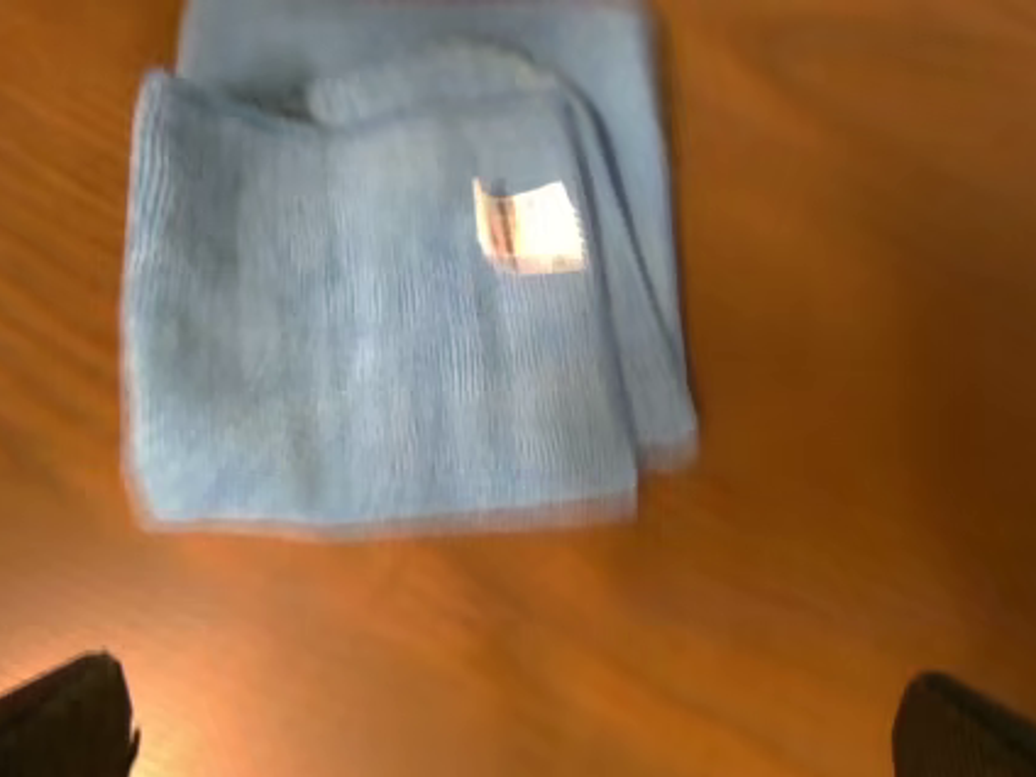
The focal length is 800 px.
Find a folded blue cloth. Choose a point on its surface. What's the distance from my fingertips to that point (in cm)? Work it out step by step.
Where the fingertips would meet: at (506, 727), depth ~ 9.5 cm
Folded blue cloth: at (382, 345), depth ~ 24.7 cm
Forward = object depth - fingertip depth = 24.7 - 9.5 = 15.2 cm
Right of the fingertips ~ -3.9 cm
Down from the fingertips ~ -6.3 cm
Distance = sqrt(forward**2 + right**2 + down**2) = sqrt(15.2**2 + (-3.9)**2 + (-6.3)**2) = 16.9 cm
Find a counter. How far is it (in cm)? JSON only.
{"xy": [907, 367], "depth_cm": 27.0}
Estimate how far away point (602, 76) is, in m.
0.277
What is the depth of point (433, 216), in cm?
25.9
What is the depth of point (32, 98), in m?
0.261
